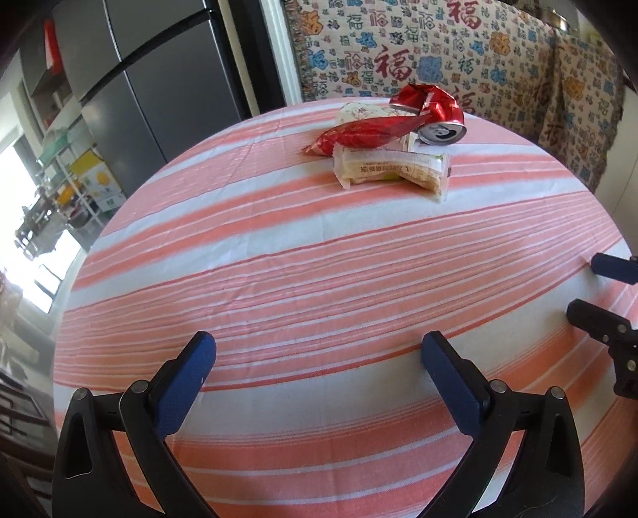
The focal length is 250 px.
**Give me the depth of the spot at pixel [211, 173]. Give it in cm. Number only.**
25.4

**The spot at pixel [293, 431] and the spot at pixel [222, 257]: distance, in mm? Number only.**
123

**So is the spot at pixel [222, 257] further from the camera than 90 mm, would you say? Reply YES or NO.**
YES.

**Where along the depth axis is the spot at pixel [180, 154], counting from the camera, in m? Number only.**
0.910

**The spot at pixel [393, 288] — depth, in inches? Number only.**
5.2

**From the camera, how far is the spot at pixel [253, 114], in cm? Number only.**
75.4

